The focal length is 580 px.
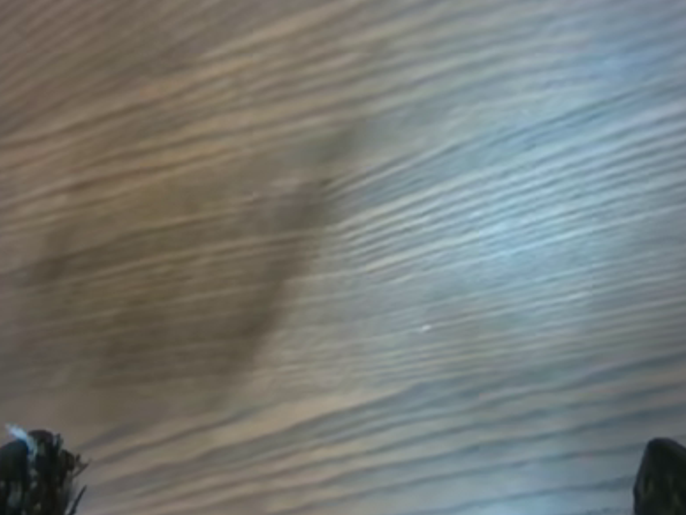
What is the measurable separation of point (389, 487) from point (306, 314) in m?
0.080

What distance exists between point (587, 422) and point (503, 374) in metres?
0.034

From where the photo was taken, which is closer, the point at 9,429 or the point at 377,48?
the point at 377,48

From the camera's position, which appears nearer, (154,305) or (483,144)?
(483,144)

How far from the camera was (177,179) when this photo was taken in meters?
0.275

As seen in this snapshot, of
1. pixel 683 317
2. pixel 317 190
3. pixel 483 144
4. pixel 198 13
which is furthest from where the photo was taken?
pixel 198 13

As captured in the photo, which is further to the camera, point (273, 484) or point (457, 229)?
point (273, 484)

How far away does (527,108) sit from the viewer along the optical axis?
0.211 meters

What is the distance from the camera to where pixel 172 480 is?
28.0 cm

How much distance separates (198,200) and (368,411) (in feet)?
0.405

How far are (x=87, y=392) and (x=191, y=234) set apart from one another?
105mm

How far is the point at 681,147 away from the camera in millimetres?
191

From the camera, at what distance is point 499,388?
217 mm

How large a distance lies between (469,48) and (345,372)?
0.458 feet

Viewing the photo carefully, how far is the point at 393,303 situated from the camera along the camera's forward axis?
0.767ft

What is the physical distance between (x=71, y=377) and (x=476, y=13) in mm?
264

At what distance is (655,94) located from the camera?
0.194 meters

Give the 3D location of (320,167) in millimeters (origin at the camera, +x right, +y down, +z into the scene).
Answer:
(-9, -38, 245)

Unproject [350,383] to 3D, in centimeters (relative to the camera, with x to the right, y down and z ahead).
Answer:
(0.4, 5.3, 24.2)

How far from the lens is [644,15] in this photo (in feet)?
0.639

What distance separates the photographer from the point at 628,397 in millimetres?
200

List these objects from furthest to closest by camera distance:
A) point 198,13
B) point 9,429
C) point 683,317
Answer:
point 9,429, point 198,13, point 683,317

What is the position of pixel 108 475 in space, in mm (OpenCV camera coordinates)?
(-119, 111, 296)
